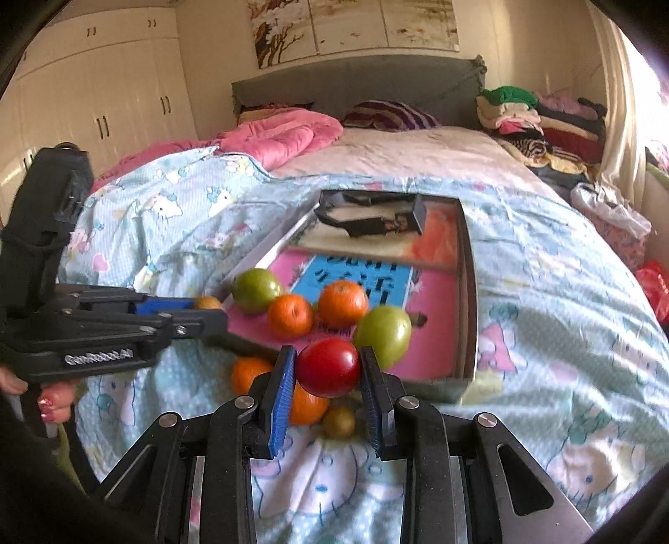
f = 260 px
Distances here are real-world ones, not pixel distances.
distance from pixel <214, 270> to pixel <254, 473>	24.6 cm.
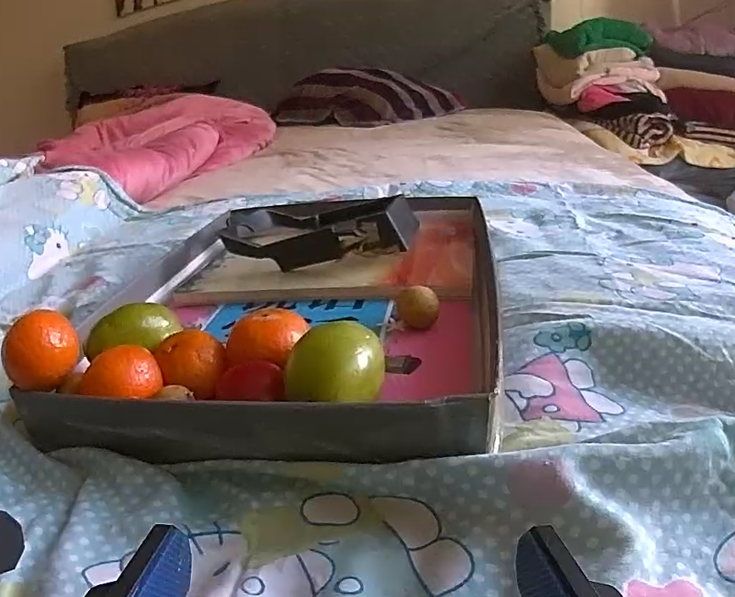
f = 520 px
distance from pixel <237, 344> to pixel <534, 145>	90.5 cm.
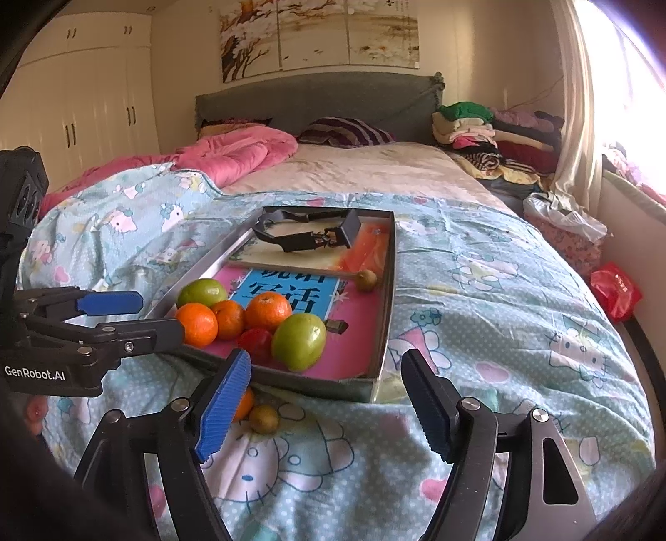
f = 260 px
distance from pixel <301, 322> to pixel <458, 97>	245.2 cm.
